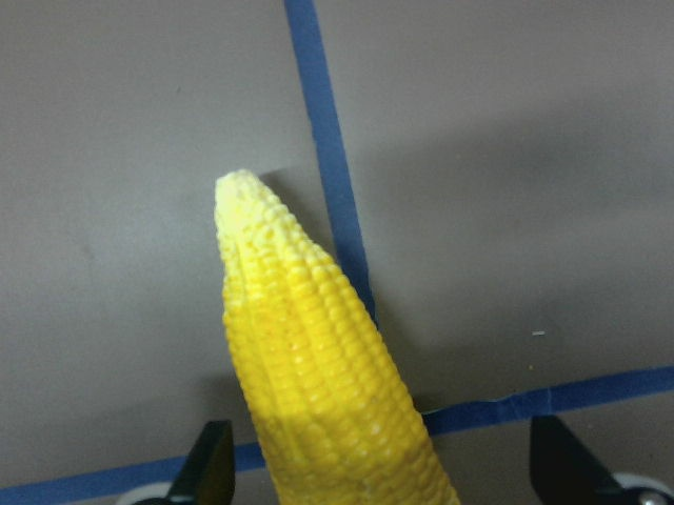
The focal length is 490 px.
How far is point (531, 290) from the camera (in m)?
0.17
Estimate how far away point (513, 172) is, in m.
0.17
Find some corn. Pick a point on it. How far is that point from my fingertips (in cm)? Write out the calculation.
Where the fingertips would meet: at (377, 429), depth ~ 16.0 cm
Corn: at (342, 433), depth ~ 13.0 cm
Ahead = object depth - fingertip depth = 13.0 - 16.0 = -3.0 cm
Right of the fingertips ~ -1.2 cm
Down from the fingertips ~ -1.0 cm
Total distance = sqrt(ahead**2 + right**2 + down**2) = sqrt((-3.0)**2 + (-1.2)**2 + (-1.0)**2) = 3.4 cm
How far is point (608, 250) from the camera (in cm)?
16.9
